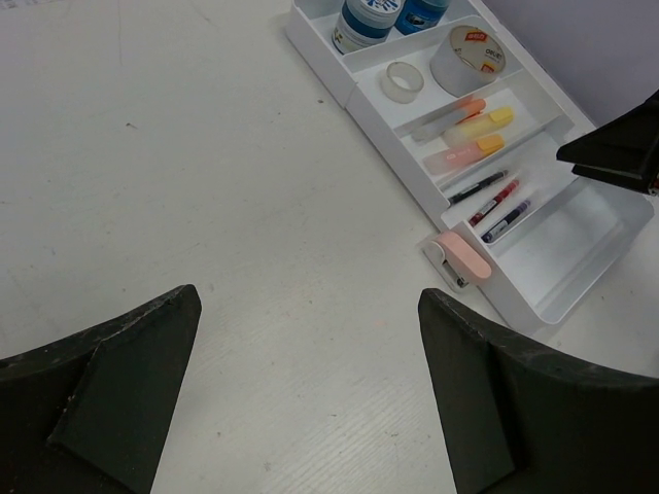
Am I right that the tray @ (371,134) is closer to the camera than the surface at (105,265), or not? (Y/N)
N

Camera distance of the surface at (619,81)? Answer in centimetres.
about 60.3 centimetres

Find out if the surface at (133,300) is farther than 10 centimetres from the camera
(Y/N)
Y

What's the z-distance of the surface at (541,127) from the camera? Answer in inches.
about 20.0 inches

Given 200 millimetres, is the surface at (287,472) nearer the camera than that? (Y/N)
N

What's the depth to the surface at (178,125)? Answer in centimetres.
about 40.1 centimetres

